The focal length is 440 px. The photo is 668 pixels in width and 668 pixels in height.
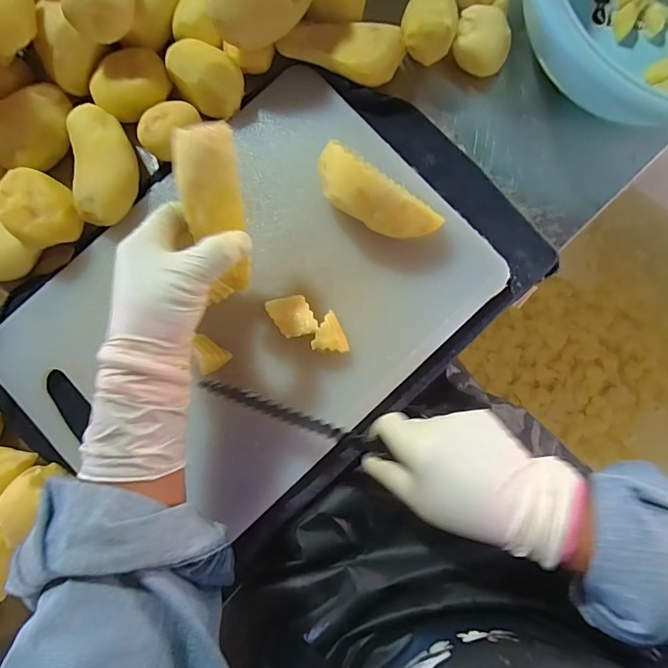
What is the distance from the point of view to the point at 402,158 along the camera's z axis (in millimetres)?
396

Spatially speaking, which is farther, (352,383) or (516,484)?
(352,383)

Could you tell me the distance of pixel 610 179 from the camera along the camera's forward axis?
15.65 inches

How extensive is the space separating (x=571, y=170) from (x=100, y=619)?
48.0 centimetres

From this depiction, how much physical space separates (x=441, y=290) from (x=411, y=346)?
0.054 meters

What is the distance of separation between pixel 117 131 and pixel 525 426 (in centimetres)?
46.1

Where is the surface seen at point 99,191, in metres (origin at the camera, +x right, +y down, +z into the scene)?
(-0.193, -0.117, 0.363)

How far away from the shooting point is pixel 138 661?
22.9 cm

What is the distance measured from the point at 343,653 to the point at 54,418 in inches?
12.41

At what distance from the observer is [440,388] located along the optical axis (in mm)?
417

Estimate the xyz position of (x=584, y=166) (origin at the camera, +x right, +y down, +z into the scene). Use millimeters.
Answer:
(228, -153, 401)

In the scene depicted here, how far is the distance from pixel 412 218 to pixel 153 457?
0.815 ft

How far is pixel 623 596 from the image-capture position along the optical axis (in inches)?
9.38

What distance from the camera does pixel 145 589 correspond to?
0.789 feet

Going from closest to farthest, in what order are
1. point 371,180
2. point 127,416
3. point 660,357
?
point 127,416 → point 371,180 → point 660,357

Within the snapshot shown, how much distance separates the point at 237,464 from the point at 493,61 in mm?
414

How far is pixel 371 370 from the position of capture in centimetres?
37.7

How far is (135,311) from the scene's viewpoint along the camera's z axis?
0.263 meters

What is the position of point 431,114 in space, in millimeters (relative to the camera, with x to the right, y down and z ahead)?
(89, -202, 405)

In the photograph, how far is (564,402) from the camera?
88.8cm

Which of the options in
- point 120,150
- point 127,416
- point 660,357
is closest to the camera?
point 127,416

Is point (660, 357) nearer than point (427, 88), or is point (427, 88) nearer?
point (427, 88)
